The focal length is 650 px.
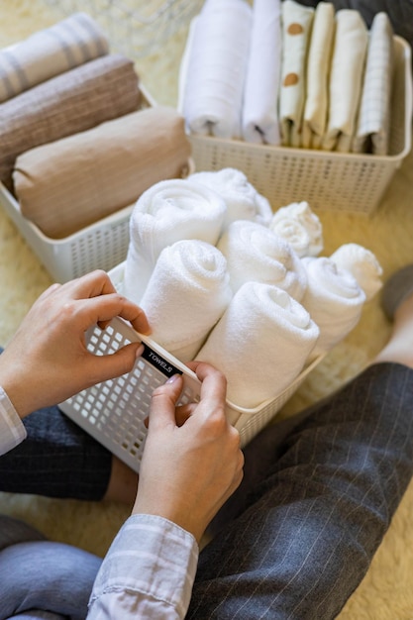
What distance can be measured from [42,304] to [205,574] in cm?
38

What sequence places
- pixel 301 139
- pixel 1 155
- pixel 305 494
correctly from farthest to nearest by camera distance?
pixel 301 139 > pixel 1 155 > pixel 305 494

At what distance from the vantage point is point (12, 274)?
119 centimetres

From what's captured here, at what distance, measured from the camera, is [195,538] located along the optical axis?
67cm

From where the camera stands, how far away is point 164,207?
78 centimetres

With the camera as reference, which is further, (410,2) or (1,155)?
(410,2)

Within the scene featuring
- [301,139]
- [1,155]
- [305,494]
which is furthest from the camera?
[301,139]

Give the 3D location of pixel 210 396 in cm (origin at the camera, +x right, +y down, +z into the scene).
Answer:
(0, 9, 70)

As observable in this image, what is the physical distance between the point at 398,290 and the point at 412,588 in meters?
0.51

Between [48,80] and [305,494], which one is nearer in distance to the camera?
[305,494]

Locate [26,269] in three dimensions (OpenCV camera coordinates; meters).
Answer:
(-0.33, -0.07, 1.20)

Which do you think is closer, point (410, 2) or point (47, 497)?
point (47, 497)

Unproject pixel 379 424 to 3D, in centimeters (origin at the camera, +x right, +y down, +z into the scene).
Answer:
(25, 17, 95)

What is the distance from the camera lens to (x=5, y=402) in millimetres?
717

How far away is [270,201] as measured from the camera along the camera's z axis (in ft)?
4.24

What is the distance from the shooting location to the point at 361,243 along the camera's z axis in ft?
4.29

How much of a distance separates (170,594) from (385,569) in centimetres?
51

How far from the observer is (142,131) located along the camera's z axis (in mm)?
1026

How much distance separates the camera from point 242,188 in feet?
2.94

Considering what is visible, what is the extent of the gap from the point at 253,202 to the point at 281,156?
34 centimetres

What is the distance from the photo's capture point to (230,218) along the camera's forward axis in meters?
0.88

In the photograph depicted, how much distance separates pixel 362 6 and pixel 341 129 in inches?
13.6

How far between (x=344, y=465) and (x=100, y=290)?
1.35ft
